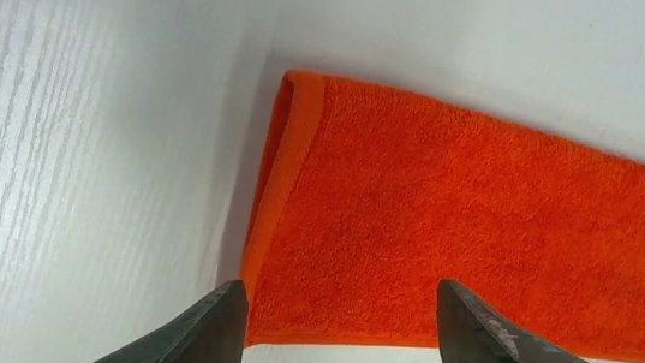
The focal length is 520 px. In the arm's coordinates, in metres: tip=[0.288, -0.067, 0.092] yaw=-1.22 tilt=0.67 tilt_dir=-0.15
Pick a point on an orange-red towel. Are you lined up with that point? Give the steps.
Orange-red towel: at (418, 192)
Going straight down, the gripper lands at: (275, 215)
Gap right in the image ≈ 0.069 m
Gap up in the image ≈ 0.002 m
Image right, in the arm's axes = (cos(yaw), sin(yaw)) = (cos(-1.22), sin(-1.22)) = (0.344, -0.939)
Image up, in the arm's axes = (-sin(yaw), cos(yaw)) = (0.939, 0.344)
Move = gap right × image right + gap up × image up = 0.069 × (0.344, -0.939) + 0.002 × (0.939, 0.344) = (0.026, -0.064) m
Goal = tip + move = (0.288, -0.067) + (0.026, -0.064) = (0.314, -0.131) m
Length of the move = √(0.026² + (-0.064)²) = 0.069 m
Lined up (within 0.02 m)? 0.069 ≥ 0.02, so no
